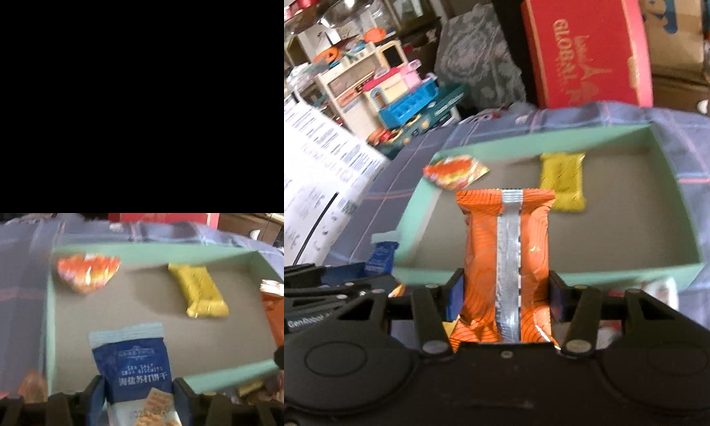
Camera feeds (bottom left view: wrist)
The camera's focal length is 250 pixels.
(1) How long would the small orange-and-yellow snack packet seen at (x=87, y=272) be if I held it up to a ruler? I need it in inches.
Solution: Around 3.0 in.
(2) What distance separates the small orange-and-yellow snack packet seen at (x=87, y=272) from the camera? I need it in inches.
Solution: Around 13.0 in.
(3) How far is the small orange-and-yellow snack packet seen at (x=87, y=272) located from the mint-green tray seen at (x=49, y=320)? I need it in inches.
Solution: Around 3.4 in.
